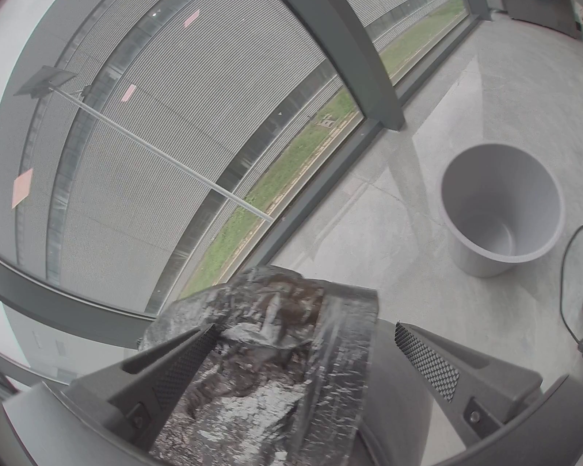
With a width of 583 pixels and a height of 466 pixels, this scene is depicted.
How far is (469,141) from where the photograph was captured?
0.433m

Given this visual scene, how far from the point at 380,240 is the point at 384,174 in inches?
10.01

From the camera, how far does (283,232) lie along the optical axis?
0.784 meters

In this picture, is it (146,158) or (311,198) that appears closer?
(146,158)

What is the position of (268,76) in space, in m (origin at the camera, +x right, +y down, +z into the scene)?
(-0.079, -0.494, 0.493)

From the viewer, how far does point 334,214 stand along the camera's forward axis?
702mm

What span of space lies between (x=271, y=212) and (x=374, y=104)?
24.01 inches

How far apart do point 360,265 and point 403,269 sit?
0.133 meters

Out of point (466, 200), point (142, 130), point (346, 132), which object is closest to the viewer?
point (466, 200)

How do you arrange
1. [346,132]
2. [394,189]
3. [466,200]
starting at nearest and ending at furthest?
[466,200]
[394,189]
[346,132]

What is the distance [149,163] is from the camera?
486 mm

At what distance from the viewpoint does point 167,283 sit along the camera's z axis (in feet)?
2.443

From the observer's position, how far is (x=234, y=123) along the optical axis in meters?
0.540

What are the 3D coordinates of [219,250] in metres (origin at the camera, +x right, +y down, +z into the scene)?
(-0.308, 0.075, 0.783)

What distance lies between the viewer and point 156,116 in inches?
16.75

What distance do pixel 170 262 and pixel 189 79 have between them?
0.656 m

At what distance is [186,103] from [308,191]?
54.6cm

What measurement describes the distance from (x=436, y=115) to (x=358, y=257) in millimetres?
649

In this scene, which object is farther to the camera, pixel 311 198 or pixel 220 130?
pixel 311 198

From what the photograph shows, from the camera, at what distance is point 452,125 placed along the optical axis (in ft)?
1.598

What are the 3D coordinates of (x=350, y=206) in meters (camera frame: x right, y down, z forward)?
(0.215, -0.096, 0.669)

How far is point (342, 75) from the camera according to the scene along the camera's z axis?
1.856ft

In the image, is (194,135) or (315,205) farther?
(315,205)
